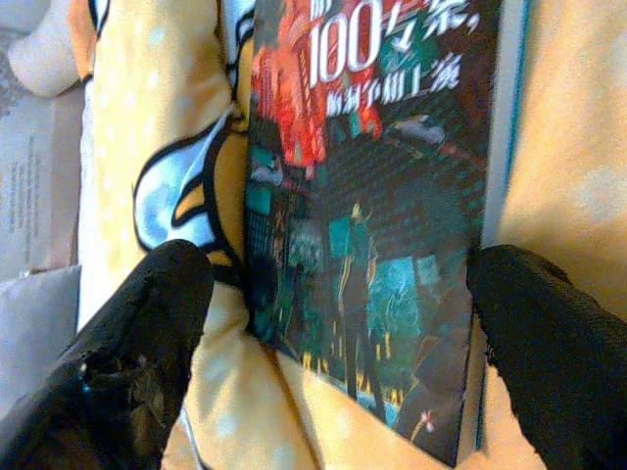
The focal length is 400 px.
1. Which would the camera see as farther away: pixel (465, 439) or pixel (219, 255)?
Pixel (219, 255).
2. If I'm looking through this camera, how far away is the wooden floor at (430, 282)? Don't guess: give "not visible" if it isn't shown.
not visible
3. Please estimate how far the book at (377, 196) lies from pixel (256, 180). Don't guess: give "not visible" if it isn't shown.
96 mm.
4. depth from camera for pixel (193, 442)
183 mm.
